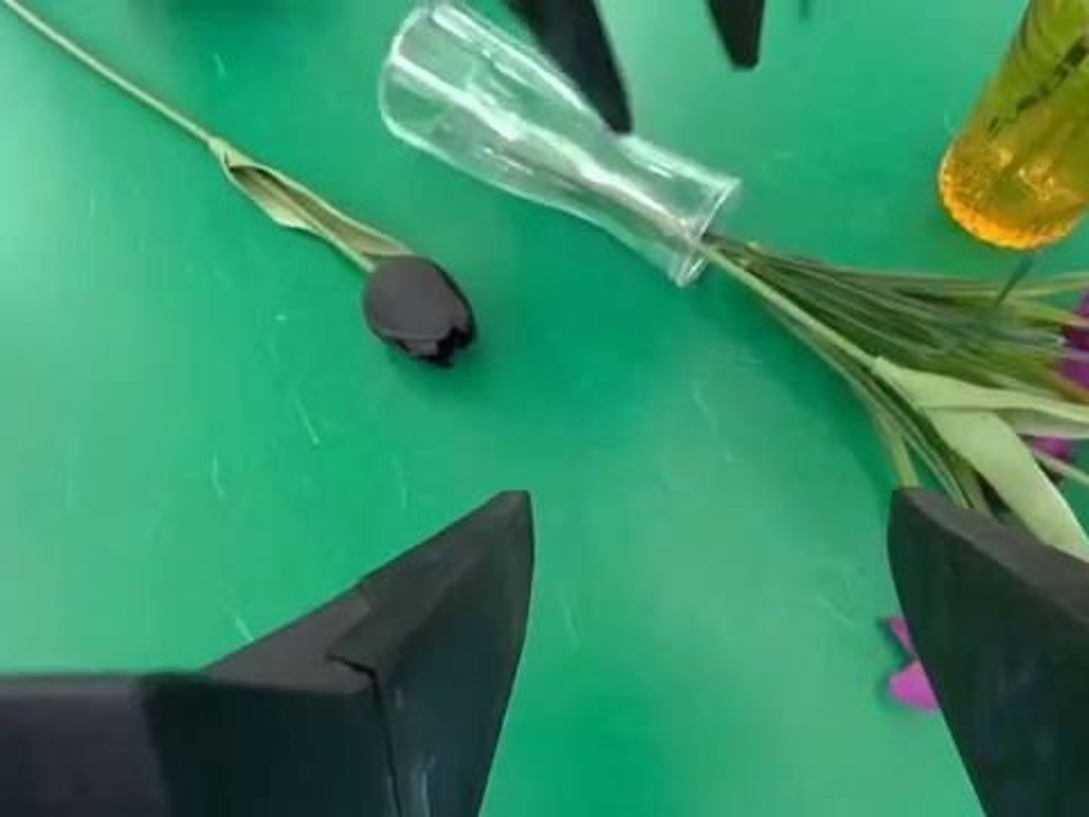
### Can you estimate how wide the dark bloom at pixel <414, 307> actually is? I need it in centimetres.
From the image, the width of the dark bloom at pixel <414, 307> is estimated at 4.2 cm.

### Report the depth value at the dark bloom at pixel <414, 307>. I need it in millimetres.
The estimated depth of the dark bloom at pixel <414, 307> from the camera is 269 mm.

